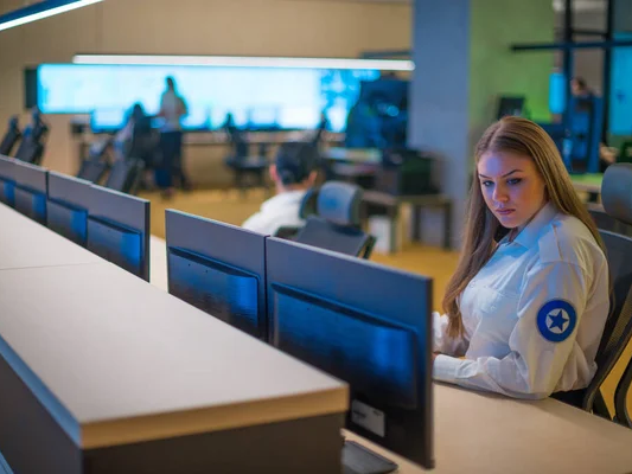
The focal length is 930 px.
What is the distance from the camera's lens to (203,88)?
46.6ft

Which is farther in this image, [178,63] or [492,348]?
[178,63]

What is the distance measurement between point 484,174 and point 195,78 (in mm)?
12356

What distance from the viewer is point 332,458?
1216mm

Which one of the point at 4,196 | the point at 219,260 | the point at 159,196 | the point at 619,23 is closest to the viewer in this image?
the point at 219,260

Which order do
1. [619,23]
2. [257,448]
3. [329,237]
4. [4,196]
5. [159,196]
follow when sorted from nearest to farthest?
[257,448] → [329,237] → [4,196] → [619,23] → [159,196]

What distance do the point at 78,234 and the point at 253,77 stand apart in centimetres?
1200

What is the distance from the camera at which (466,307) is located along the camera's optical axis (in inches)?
89.8

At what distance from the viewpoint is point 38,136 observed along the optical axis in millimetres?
7833

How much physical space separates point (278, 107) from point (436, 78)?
6.71m

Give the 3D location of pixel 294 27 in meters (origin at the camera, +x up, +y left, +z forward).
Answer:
(3.25, 0.33, 14.51)

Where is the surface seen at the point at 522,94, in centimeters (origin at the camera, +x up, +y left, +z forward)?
(124, -179, 809)

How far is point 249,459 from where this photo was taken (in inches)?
46.1

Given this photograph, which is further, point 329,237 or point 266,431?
point 329,237

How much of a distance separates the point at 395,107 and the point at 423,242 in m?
1.62

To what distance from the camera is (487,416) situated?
185cm

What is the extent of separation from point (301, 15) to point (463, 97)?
23.9 feet

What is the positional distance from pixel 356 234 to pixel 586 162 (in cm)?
415

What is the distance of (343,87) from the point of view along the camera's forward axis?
49.7 ft

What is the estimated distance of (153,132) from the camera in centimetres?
1216

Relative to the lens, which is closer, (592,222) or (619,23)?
(592,222)

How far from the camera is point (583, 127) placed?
6.92m

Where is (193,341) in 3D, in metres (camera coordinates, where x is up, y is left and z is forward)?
(-0.16, 0.19, 1.42)
